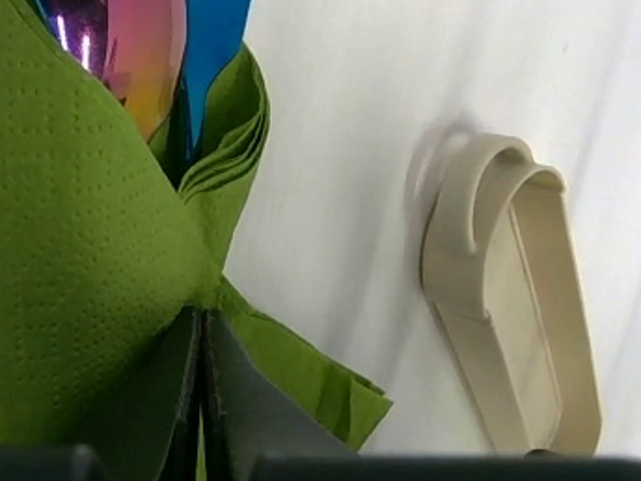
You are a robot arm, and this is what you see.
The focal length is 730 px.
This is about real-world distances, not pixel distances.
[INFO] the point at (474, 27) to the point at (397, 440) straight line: 5 inches
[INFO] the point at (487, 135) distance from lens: 8 inches
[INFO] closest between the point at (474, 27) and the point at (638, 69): the point at (474, 27)
